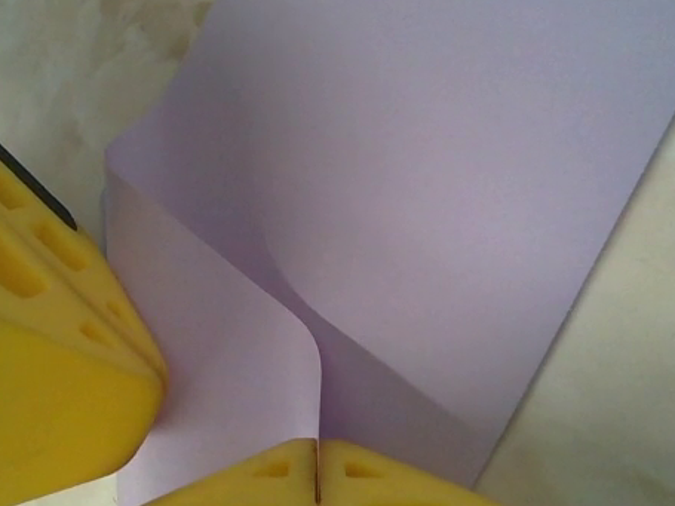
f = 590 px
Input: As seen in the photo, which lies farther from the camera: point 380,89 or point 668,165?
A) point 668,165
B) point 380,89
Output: B
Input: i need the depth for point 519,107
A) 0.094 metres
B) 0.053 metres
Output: A
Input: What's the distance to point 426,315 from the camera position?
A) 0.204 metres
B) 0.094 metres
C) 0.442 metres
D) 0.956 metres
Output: B
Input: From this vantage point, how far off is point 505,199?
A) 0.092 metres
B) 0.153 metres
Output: A
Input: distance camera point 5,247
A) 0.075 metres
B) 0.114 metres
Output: A
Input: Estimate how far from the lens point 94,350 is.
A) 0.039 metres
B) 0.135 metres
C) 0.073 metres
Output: C
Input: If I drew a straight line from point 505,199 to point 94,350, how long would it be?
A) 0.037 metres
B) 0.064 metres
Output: B
